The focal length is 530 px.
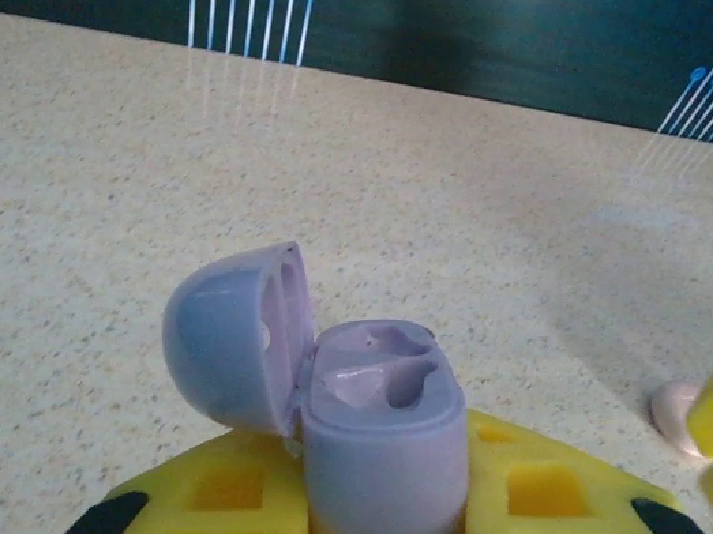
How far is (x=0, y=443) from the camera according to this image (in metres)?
0.241

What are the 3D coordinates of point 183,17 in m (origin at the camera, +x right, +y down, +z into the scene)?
(-0.171, -0.248, 0.519)

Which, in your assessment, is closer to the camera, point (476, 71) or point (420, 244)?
point (420, 244)

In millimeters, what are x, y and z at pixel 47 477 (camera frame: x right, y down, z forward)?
(-133, 90, 236)

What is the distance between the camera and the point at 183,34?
53.0 cm

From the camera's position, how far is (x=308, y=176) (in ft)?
1.417

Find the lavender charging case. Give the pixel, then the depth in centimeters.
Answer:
(383, 442), 5.5 centimeters

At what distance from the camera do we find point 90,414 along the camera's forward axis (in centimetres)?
25.8

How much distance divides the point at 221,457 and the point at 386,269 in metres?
0.310

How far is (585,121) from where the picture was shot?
660 millimetres

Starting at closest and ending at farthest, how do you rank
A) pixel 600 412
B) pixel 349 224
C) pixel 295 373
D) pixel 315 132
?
pixel 295 373, pixel 600 412, pixel 349 224, pixel 315 132

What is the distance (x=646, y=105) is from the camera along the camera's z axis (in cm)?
66.9

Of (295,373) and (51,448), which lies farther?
(51,448)

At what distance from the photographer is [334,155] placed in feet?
1.518

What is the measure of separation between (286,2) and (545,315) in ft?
1.281

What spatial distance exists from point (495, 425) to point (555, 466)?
12 millimetres

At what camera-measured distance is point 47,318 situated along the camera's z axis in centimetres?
28.8

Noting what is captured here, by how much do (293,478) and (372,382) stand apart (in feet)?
0.051
